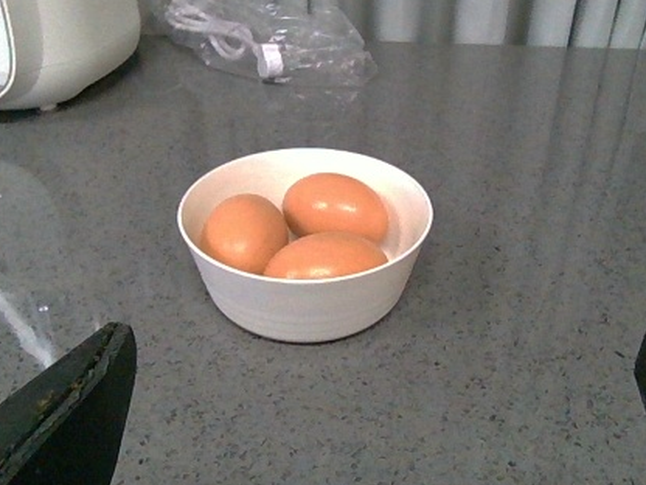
How far is the fingertip position from the white bowl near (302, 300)?
1) 316 millimetres
2) 152 millimetres
2
fingertips to the egg, forward component along the approach axis only?
1) 45 millimetres
2) 395 millimetres
3) 191 millimetres
4) 92 millimetres
3
State the lateral offset of the egg with respect to the gripper tips. Report lengths in mm.
Left: 4 millimetres
